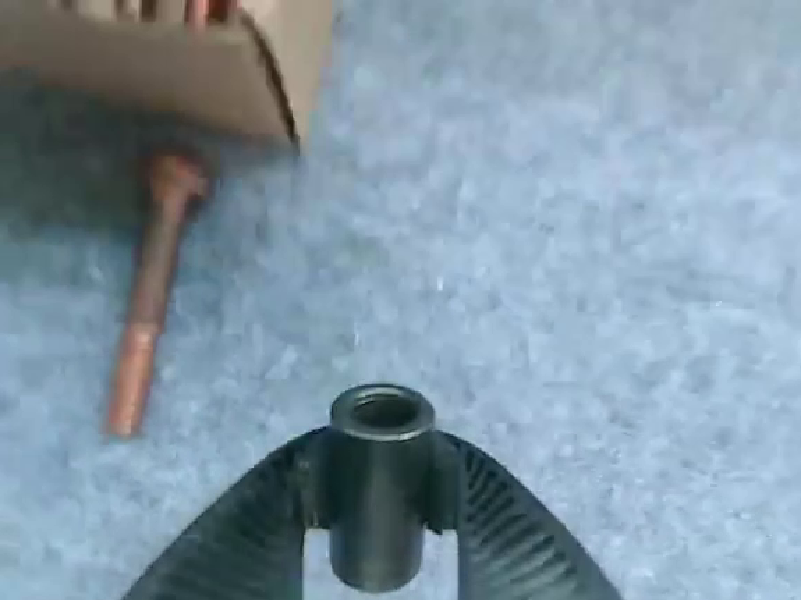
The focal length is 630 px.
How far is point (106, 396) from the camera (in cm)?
17.5
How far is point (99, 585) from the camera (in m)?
0.174
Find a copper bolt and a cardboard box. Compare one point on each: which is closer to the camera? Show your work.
Copper bolt: pixel (179, 181), depth ≈ 16.1 cm
Cardboard box: pixel (243, 75), depth ≈ 13.8 cm
Comparison: 13.8 < 16.1
Closer: cardboard box
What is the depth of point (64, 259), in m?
0.173
